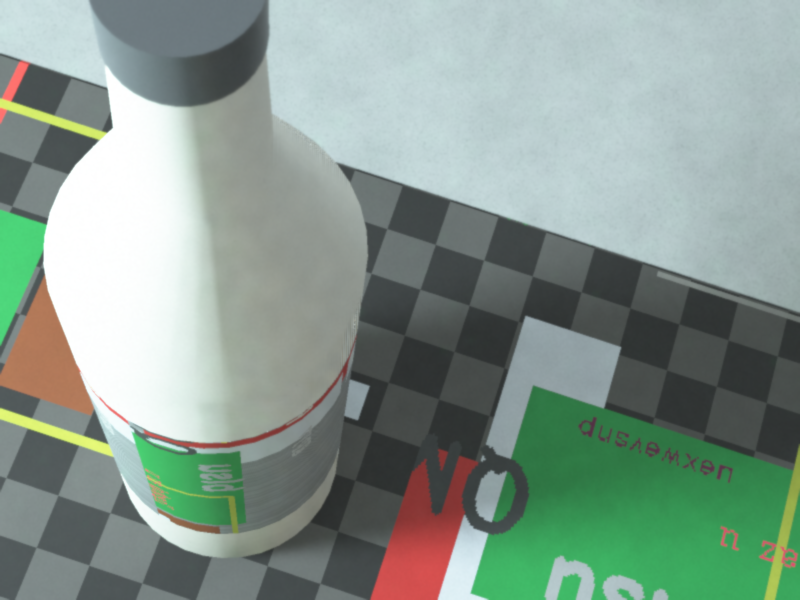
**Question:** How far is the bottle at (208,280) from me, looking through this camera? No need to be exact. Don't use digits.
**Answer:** thirty-one centimetres

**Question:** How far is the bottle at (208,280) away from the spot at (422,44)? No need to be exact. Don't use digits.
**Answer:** one hundred two centimetres

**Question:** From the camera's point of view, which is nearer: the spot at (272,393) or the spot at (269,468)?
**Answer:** the spot at (272,393)

